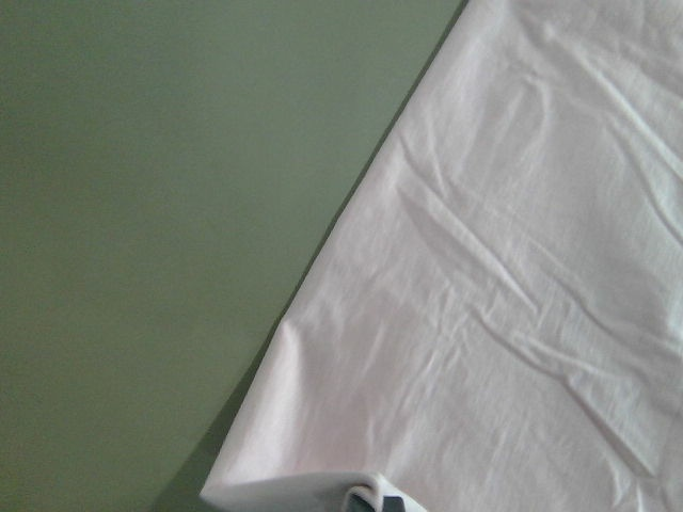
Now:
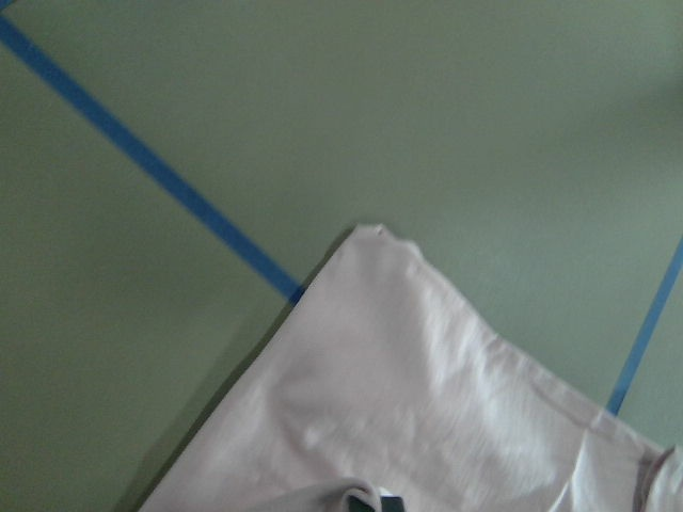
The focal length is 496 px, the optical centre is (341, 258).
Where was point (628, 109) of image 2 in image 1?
out of view
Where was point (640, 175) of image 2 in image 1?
out of view
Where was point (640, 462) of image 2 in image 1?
out of view
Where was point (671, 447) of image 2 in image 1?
out of view
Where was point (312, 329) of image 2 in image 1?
out of view
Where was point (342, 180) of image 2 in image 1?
out of view
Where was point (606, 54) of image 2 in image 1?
out of view
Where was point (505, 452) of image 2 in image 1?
out of view
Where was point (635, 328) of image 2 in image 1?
out of view
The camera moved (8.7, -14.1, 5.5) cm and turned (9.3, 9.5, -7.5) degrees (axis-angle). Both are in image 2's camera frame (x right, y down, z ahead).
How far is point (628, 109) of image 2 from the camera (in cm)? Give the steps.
Match in image 1: out of view, so can't triangulate
Depth by eye: about 36.5 cm
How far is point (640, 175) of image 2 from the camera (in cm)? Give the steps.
Match in image 1: out of view, so can't triangulate
Depth by eye: about 35.7 cm
